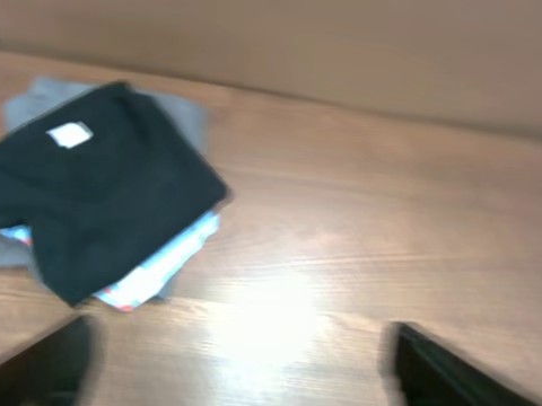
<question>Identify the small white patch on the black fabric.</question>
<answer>A label or tag</answer>
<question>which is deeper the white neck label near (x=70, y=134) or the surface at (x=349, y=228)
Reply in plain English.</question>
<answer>Comparing the surface at (x=349, y=228) and the white neck label near (x=70, y=134), the more distant object is the surface at (x=349, y=228).</answer>
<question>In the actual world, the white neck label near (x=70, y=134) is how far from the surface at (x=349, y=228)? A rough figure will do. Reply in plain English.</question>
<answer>The distance from the white neck label near (x=70, y=134) to the surface at (x=349, y=228) is 423 mm.</answer>
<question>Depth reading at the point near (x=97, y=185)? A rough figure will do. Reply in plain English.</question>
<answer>Seen from the camera, the point near (x=97, y=185) lies at a depth of 387 mm.</answer>
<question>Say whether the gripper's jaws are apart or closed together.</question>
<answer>Apart</answer>
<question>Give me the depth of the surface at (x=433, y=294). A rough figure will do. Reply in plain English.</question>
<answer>The surface at (x=433, y=294) has a depth from the camera of 589 mm.</answer>
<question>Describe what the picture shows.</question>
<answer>A small pile of fabric items, with a black one on top of grey and light blue ones, lies on a shiny brown wooden surface between the blurry dark tips of a gripper.</answer>
